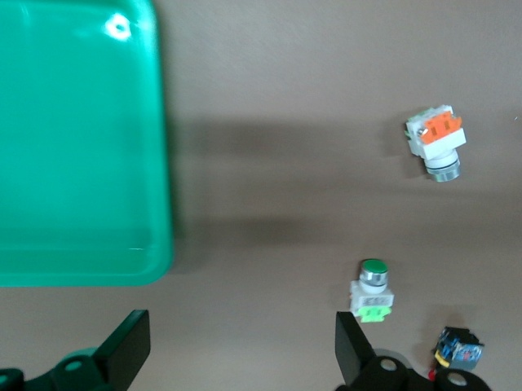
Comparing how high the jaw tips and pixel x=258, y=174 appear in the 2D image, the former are lower.
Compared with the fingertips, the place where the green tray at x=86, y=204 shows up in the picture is higher.
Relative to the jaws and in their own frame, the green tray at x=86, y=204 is 158 mm left, 46 mm up and 138 mm forward.
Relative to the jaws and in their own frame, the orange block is 164 mm right, 116 mm up and 112 mm forward.
